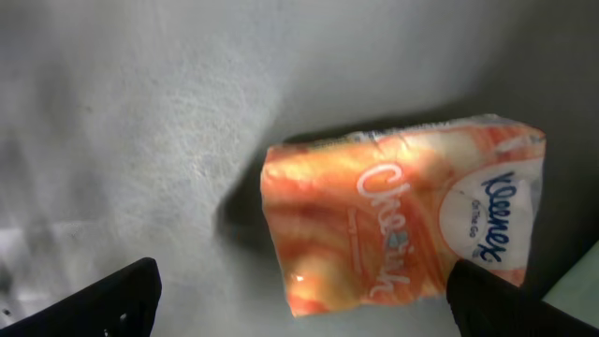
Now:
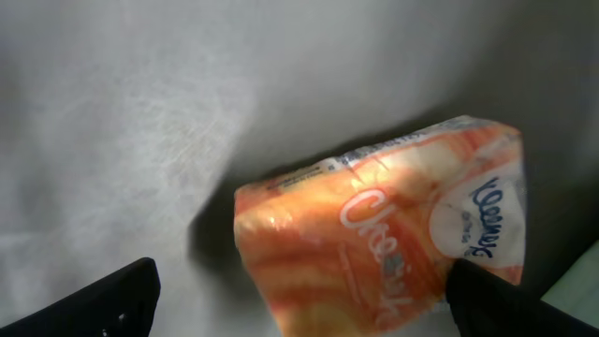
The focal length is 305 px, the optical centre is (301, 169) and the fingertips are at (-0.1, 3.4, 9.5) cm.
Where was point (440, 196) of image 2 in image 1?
[454, 182]
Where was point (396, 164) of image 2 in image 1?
[418, 144]
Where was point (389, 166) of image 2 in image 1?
[411, 145]
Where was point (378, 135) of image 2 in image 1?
[401, 117]
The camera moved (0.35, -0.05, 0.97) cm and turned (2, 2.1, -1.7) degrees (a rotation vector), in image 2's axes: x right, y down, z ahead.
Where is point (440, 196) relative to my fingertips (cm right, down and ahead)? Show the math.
Same point in image 1: (454, 182)
Lens distortion: small
Corrected for the turn = (454, 182) rotated by (-2, -2.1, 1.7) degrees = (440, 197)
Parallax in y = 197 - 196 = 1 px, too small to triangulate
Depth: about 8.5 cm
Right of the camera = (x - centre x) * depth / focal length = (440 - 301) * 8.5 / 305 = 3.9 cm
Down from the camera = (y - centre y) * depth / focal length = (196 - 169) * 8.5 / 305 = 0.8 cm
From the fingertips = (right, down, depth) - fingertips = (3.9, 0.8, 8.5) - (-0.1, 3.4, 9.5) = (4.0, -2.6, -1.0) cm
Is that point where the fingertips would close? no
